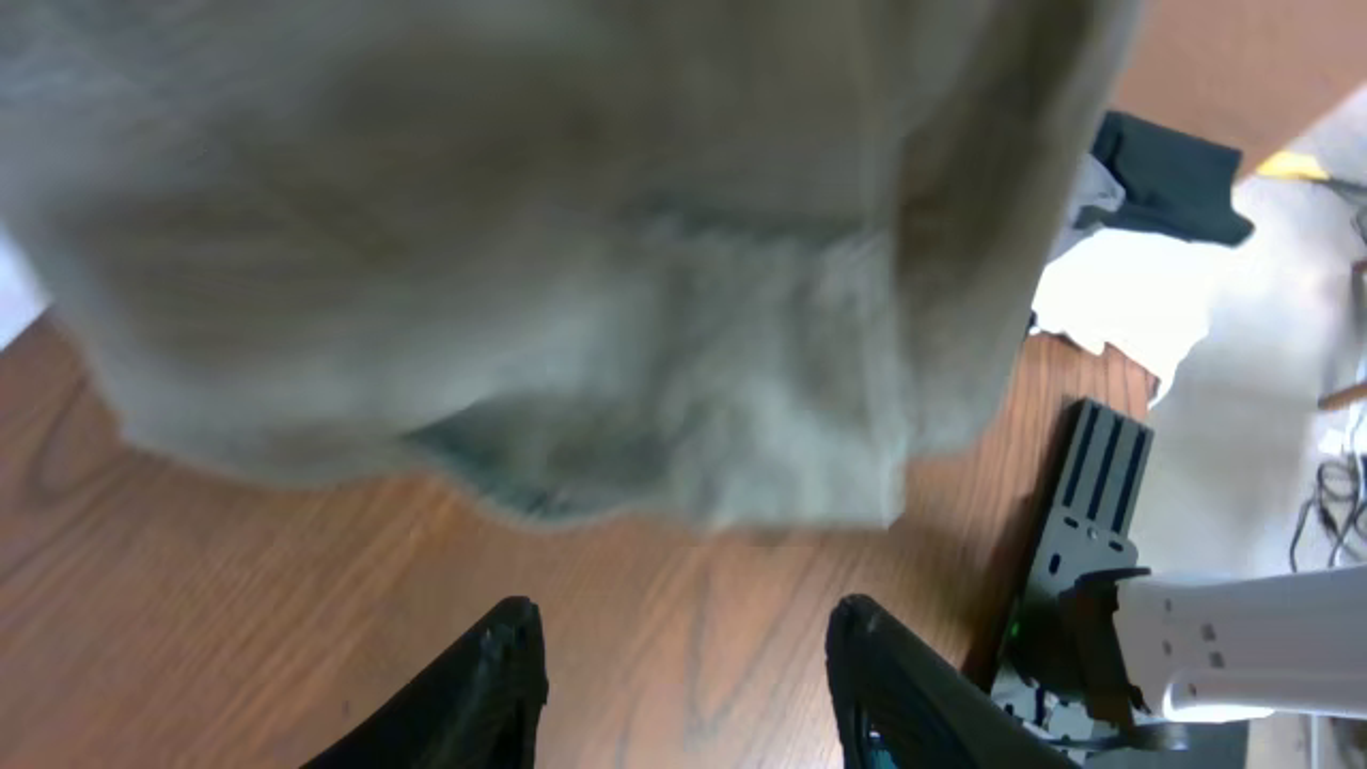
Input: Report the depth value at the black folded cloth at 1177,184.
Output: 63.5cm from the camera.
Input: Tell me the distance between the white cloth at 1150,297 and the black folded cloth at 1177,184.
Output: About 13.2cm apart.
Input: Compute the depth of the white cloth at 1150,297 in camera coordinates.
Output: About 59.0cm from the camera.
